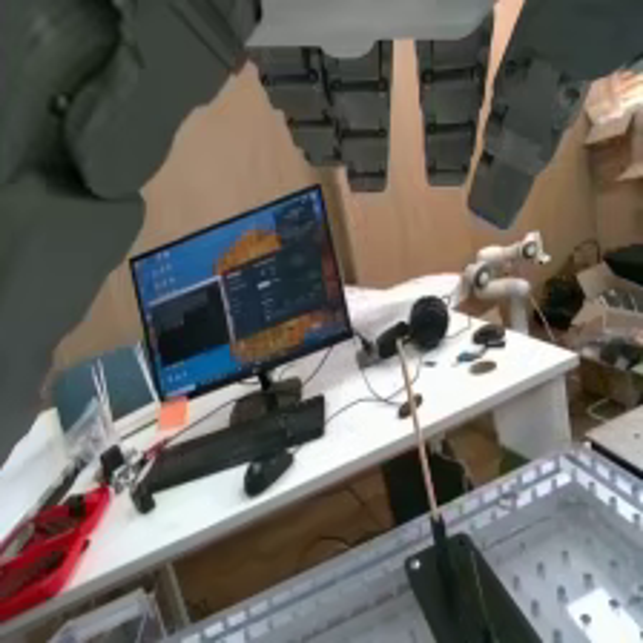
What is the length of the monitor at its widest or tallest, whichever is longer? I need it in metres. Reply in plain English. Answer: It comes to about 0.538 meters.
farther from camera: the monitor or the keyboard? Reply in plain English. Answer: The monitor, by depth.
